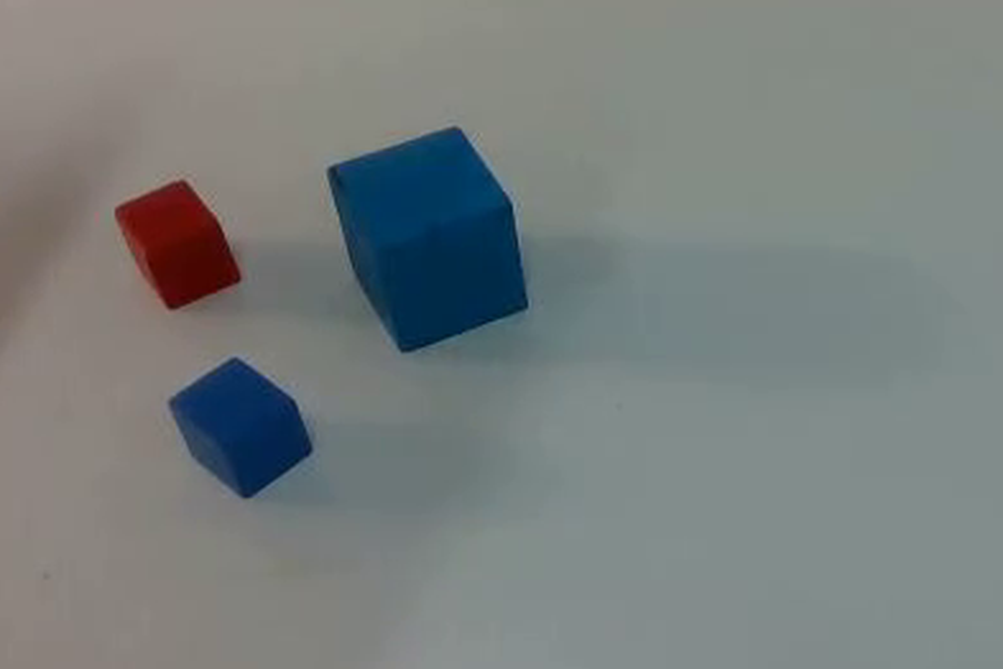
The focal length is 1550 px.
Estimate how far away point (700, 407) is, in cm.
53.1
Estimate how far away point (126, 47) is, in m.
0.676
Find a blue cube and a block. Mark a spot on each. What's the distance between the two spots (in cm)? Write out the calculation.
Blue cube: at (427, 215), depth ≈ 51.7 cm
Block: at (177, 238), depth ≈ 55.0 cm
Offset across the image ≈ 9.3 cm
Depth offset = 55.0 − 51.7 = 3.3 cm
Straight-line distance = √(offset across the image² + depth offset²) = √(9.3² + 3.3²) = 9.9 cm
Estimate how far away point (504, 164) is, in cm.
62.1
